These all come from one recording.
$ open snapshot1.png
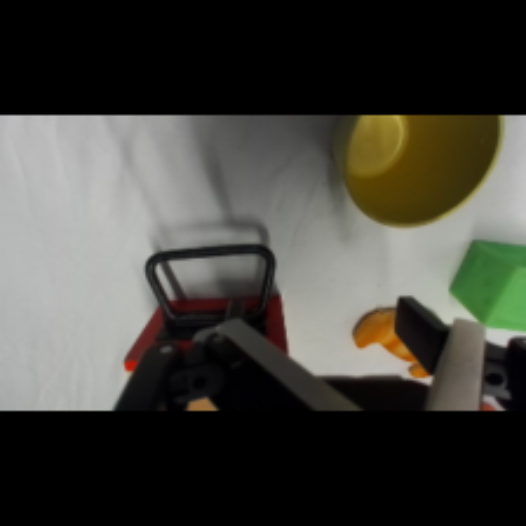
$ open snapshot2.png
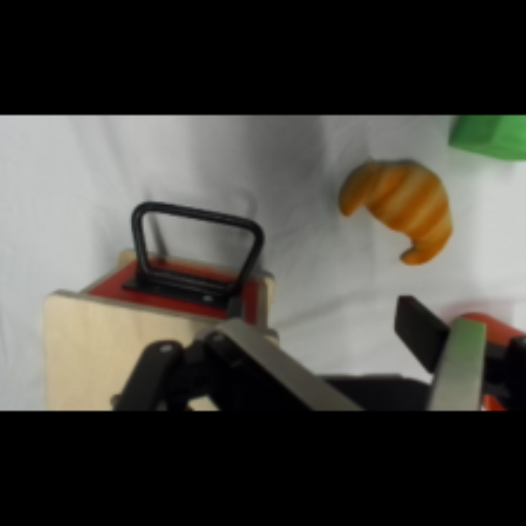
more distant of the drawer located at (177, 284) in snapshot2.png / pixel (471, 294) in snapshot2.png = Pixel (471, 294) in snapshot2.png
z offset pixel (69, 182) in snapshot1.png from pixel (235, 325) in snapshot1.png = 116 mm
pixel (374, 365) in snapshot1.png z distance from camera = 314 mm
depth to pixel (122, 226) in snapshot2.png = 262 mm
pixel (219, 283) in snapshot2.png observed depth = 233 mm
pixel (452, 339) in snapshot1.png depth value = 98 mm
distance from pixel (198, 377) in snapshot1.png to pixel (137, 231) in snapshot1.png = 178 mm
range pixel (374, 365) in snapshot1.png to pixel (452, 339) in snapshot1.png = 238 mm
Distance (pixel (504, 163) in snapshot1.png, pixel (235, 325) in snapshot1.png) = 250 mm
